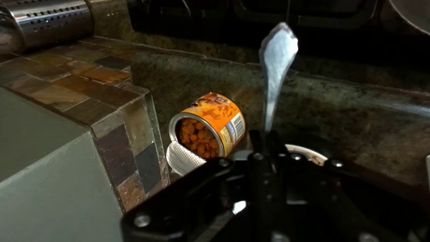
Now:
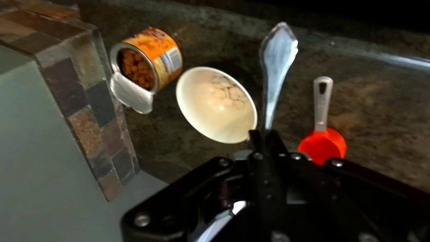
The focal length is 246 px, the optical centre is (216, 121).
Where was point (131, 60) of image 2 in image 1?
[191, 129]
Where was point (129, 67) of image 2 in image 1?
[188, 136]
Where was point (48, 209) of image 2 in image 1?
out of view
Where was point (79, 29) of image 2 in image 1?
[132, 93]
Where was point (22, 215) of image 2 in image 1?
out of view
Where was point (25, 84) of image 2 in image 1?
[78, 157]
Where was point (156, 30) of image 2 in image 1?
[217, 96]
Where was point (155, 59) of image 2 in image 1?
[221, 130]
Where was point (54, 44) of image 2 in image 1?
[110, 112]
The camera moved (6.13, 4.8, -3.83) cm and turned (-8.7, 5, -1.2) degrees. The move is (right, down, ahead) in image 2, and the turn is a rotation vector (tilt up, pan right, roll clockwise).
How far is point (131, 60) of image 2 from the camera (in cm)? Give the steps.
Same point in image 1: (191, 129)
Lens distortion: small
Corrected for the turn = (191, 129) rotated by (8.7, -5, 1.2) degrees = (169, 91)
Parallax in x = 169 − 131 = 38 px
Pixels from centre = 169 − 216 = -47 px
Depth = (focal length × move right − pixels from centre × move ahead) ÷ parallax = (246 × 6.13 − (-47) × (-3.83)) ÷ 38 = (1507.98 − 180.01) ÷ 38 = 1327.97 ÷ 38 = 34.9 cm
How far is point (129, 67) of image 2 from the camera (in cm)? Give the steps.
Same point in image 1: (188, 136)
Lens distortion: small
Corrected for the turn = (188, 136) rotated by (8.7, -5, 1.2) degrees = (166, 98)
Parallax in x = 166 − 129 = 37 px
Pixels from centre = 166 − 216 = -50 px
Depth = (focal length × move right − pixels from centre × move ahead) ÷ parallax = (246 × 6.13 − (-50) × (-3.83)) ÷ 37 = (1507.98 − 191.5) ÷ 37 = 1316.48 ÷ 37 = 35.6 cm
